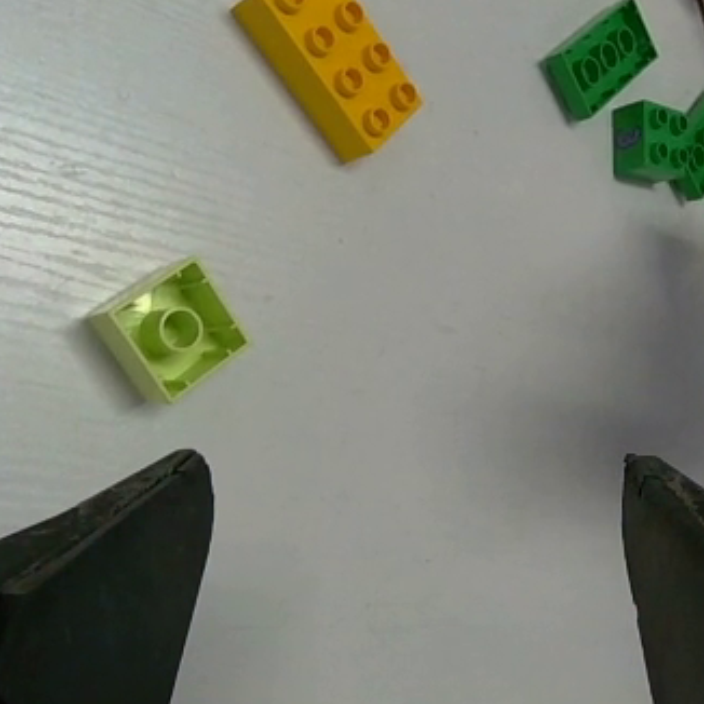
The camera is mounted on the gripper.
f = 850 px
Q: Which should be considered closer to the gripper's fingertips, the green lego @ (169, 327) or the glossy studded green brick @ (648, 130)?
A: the green lego
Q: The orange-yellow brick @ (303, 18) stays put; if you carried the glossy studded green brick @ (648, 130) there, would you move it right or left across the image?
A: left
